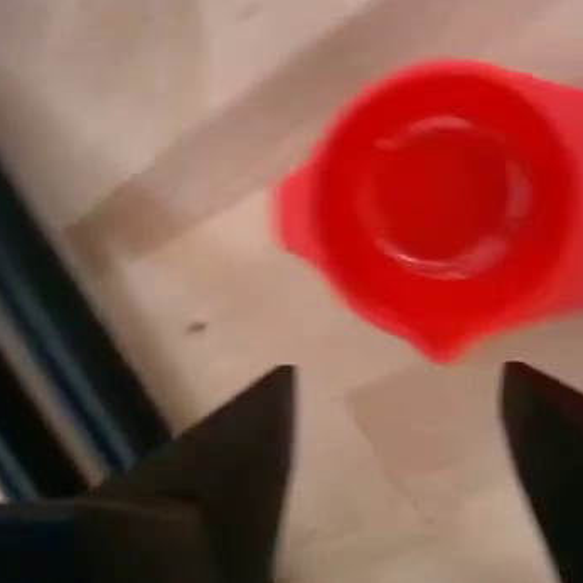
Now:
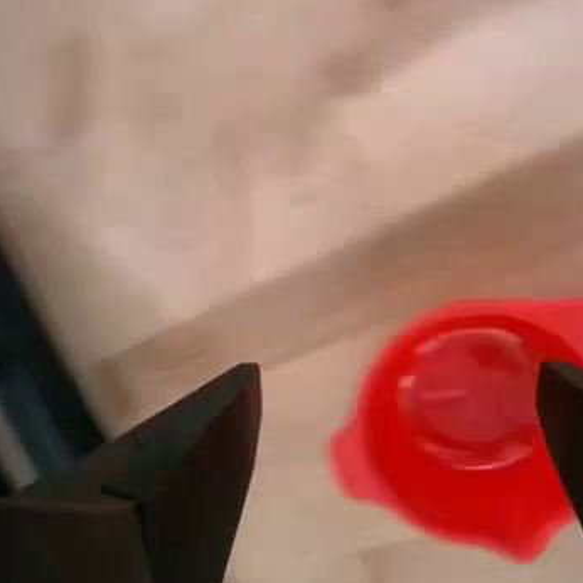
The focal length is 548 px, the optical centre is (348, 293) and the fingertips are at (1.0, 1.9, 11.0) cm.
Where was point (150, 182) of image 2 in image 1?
[90, 20]
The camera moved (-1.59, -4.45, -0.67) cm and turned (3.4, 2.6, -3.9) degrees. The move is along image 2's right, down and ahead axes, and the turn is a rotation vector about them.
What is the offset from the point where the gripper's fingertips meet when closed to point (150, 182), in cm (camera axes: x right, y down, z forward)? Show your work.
Match in image 1: (90, 20)
Lens distortion: small
Corrected for the turn = (90, 20) rotated by (-3.4, -2.6, 3.9) degrees = (85, 37)
Parallax in y = 37 - 182 = -145 px
Pixels from centre = 37 - 293 = -256 px
Depth = (focal length × move down - pixels from centre × move ahead) / parallax = (548 × (-4.45) - (-256) × (-0.67)) / (-145) = (-2438.6 - 171.52) / (-145) = -2610.12 / (-145) = 18.0 cm
Right of the camera = (x - centre x) × depth / focal length = (150 - 348) × 18.0 / 548 = -6.5 cm
Down from the camera = (y - centre y) × depth / focal length = (182 - 293) × 18.0 / 548 = -3.6 cm
From the fingertips = (right, down, depth) - fingertips = (-6.5, -3.6, 18.0) - (1.0, 1.9, 11.0) = (-7.5, -5.5, 7.0) cm
If I closed now, would that point be between the fingertips? no
